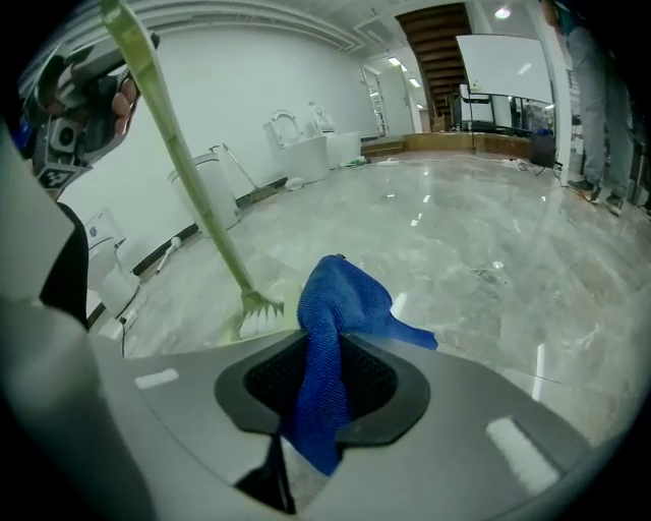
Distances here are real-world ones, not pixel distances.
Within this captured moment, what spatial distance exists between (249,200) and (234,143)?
0.703 m

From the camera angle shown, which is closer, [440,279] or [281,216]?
[440,279]

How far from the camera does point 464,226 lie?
306 mm

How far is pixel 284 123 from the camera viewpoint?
1231 mm

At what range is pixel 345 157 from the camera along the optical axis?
1.686 metres

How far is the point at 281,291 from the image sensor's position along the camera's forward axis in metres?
0.316

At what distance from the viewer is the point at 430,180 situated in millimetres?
631

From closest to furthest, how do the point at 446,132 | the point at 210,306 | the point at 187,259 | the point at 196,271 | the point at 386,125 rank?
the point at 210,306
the point at 196,271
the point at 187,259
the point at 446,132
the point at 386,125

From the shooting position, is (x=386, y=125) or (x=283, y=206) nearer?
(x=283, y=206)

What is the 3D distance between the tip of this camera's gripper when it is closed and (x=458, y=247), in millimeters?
334

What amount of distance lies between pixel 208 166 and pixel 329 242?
84.1 centimetres

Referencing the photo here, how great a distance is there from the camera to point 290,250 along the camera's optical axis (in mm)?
444

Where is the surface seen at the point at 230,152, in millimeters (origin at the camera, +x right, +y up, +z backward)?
(-1009, 1106, -1288)

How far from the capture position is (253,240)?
0.598m

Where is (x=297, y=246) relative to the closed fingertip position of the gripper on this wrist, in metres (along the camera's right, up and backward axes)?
(-0.076, 0.081, -0.344)

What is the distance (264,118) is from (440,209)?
84.75 inches

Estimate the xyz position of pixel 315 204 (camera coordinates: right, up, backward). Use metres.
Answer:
(-0.049, 0.265, -0.752)

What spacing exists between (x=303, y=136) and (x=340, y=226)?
154.3 centimetres

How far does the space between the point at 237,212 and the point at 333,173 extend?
1059 mm

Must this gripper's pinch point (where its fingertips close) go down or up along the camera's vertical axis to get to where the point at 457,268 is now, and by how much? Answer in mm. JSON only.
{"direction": "up", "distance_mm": 31}

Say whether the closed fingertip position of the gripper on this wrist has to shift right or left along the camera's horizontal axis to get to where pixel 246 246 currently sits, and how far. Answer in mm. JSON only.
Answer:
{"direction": "left", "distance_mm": 306}

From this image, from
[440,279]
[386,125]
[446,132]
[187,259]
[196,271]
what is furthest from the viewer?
[386,125]

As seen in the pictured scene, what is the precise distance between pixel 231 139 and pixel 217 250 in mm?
1484

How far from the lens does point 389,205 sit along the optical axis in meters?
0.513

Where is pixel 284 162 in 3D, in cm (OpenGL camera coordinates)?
(-41.1, 93.9, -136.5)

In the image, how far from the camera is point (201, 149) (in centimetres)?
109.7

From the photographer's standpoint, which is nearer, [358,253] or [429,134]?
[358,253]
